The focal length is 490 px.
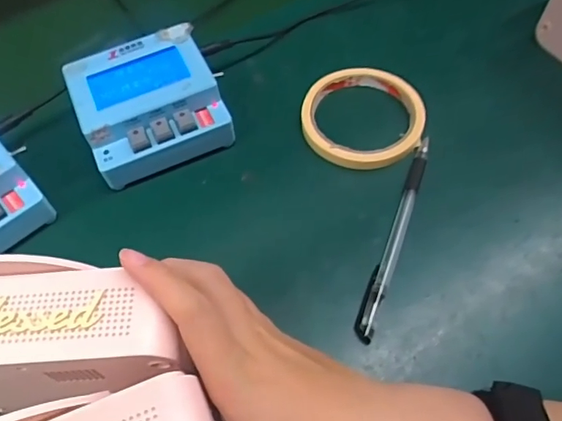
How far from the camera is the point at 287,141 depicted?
37.8 cm

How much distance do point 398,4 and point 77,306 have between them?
0.392 meters

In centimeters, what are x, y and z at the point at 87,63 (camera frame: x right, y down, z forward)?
(-14.8, -11.3, 37.0)

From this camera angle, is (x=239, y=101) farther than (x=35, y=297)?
Yes

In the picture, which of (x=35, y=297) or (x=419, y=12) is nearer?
(x=35, y=297)

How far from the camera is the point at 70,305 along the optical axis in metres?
0.214

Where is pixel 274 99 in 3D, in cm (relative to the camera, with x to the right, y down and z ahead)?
(-0.6, -9.1, 40.1)

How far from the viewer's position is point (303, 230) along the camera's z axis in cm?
34.3

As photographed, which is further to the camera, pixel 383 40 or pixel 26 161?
pixel 383 40

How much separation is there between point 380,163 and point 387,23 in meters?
0.161

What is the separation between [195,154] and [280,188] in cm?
6.9

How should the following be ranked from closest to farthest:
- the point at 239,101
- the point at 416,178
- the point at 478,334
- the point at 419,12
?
the point at 416,178 < the point at 239,101 < the point at 419,12 < the point at 478,334

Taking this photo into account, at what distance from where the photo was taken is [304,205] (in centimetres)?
35.2

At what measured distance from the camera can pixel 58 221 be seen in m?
0.354

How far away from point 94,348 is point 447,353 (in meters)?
0.692

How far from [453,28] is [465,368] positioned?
54.0 cm

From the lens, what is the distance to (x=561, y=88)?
15.32 inches

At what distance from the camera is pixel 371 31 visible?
1.432 ft

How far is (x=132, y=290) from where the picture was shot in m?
0.217

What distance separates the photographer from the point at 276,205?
1.163ft

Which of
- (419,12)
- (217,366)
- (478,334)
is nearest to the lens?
(217,366)

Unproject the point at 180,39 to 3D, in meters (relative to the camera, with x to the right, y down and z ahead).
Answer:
(-0.078, -0.133, 0.376)

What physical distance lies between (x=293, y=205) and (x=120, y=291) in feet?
0.534
